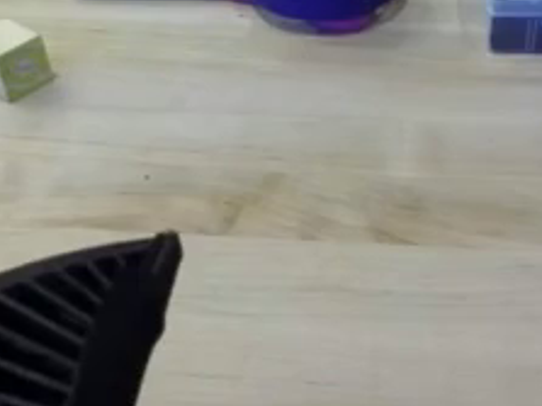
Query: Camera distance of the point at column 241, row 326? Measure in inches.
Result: around 14.5 in
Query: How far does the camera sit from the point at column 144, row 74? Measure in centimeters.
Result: around 51.0 cm
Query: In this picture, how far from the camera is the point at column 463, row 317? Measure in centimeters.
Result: around 36.3 cm
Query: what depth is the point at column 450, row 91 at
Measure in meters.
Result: around 0.479 m
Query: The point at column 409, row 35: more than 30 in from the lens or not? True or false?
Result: false
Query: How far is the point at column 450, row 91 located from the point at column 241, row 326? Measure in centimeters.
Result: around 19.2 cm
